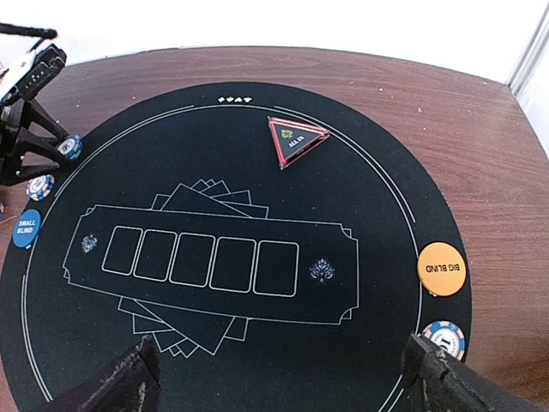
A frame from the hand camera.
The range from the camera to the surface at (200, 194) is 10.5 in.
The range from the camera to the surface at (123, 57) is 16.9 in.
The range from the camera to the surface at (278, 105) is 13.0 in.
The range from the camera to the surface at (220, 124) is 12.4 in.
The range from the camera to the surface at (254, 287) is 8.7 in.
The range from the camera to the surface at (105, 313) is 8.1 in.
